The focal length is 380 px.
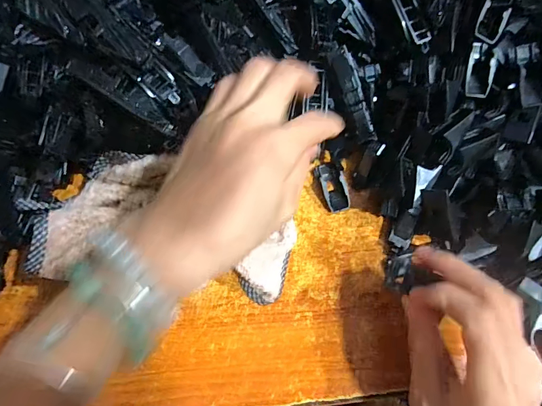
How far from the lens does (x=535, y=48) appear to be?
0.236m

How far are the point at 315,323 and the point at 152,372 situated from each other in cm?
11.2

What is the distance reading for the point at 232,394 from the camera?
24.8 cm

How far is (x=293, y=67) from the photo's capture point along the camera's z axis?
0.209 meters

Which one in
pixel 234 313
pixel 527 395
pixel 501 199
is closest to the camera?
pixel 527 395

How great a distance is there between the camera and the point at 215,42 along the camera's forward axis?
0.269 metres

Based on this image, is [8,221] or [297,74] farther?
[8,221]

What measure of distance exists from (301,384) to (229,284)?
8.3cm

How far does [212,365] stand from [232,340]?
0.020m

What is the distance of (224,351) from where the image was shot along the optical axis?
0.851 feet

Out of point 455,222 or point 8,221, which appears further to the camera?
point 8,221

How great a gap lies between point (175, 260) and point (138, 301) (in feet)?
0.078

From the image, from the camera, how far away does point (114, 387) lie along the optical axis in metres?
0.255

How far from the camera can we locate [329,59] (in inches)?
10.84

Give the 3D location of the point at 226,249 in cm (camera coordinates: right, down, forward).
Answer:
(-2.1, 2.2, 18.7)

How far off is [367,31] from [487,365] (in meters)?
0.226

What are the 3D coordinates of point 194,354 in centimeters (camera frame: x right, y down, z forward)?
(-5.0, 10.1, 26.0)

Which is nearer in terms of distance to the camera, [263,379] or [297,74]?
[297,74]

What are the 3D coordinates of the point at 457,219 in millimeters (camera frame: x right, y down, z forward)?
(128, 11, 247)

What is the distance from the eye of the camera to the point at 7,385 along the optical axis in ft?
0.573

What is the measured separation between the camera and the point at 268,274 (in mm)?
257

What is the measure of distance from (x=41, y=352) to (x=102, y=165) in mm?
153

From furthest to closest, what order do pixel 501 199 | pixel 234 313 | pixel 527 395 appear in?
1. pixel 234 313
2. pixel 501 199
3. pixel 527 395
